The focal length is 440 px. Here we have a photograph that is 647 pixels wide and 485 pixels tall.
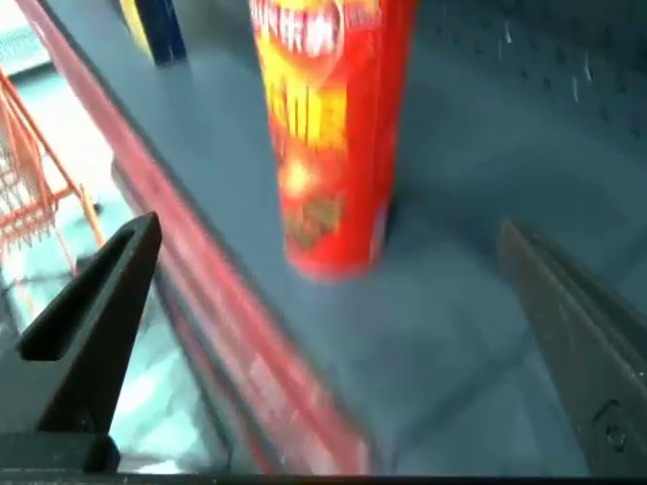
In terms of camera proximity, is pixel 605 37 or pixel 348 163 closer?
pixel 348 163

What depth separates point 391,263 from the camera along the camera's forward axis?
293 mm

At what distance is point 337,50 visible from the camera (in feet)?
0.53

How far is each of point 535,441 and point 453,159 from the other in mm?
212

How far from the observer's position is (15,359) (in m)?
0.07

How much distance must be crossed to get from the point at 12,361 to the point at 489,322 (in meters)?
0.25

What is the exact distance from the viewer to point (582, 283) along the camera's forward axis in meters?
0.10

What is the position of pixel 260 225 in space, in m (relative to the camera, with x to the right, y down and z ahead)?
(-0.045, -0.012, 0.314)

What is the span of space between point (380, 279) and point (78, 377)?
22.5cm

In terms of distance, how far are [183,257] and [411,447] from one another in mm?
204

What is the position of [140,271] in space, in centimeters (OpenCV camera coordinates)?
(-4.5, 0.7, 10.5)

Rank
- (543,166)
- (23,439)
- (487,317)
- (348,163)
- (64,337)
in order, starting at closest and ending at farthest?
(23,439) → (64,337) → (348,163) → (487,317) → (543,166)

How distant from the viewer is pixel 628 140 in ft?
1.12

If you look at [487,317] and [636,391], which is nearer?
[636,391]

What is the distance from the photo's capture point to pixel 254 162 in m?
0.35

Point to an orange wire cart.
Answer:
[0, 189]

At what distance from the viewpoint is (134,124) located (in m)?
0.38

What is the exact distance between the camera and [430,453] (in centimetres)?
21.9
